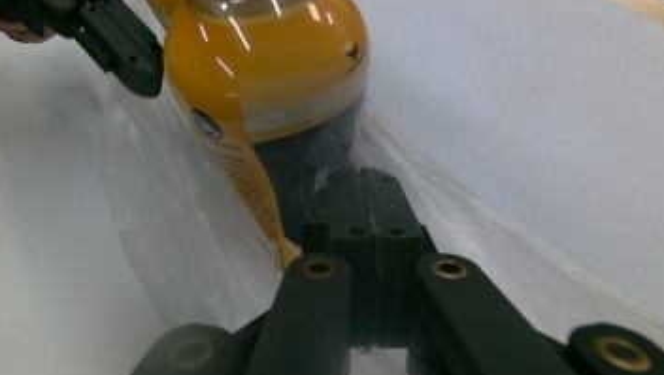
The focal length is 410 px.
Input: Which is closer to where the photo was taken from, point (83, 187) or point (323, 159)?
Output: point (323, 159)
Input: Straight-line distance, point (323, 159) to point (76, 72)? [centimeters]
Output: 29.2
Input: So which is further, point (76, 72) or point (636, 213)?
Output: point (76, 72)
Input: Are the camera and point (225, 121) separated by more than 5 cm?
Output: Yes.
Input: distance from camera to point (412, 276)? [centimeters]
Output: 7.5
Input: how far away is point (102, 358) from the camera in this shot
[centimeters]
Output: 18.3
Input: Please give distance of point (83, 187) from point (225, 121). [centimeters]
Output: 18.9
